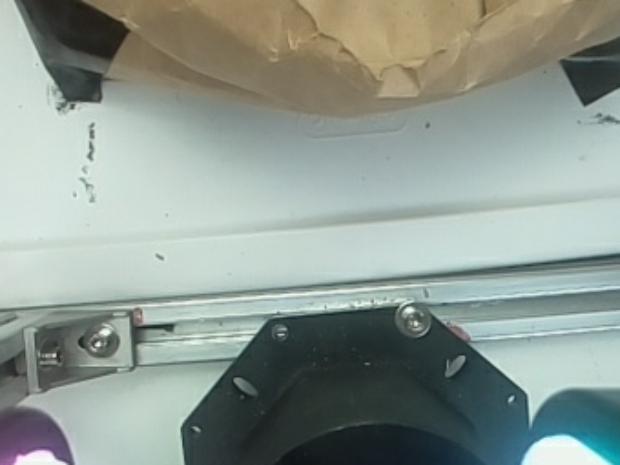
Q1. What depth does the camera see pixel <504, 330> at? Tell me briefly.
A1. I'd say 0.307 metres.

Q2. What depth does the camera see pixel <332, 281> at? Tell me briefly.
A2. I'd say 0.302 metres.

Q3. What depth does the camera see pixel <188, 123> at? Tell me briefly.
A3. I'd say 0.301 metres.

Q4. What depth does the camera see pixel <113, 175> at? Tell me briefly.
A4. I'd say 0.299 metres.

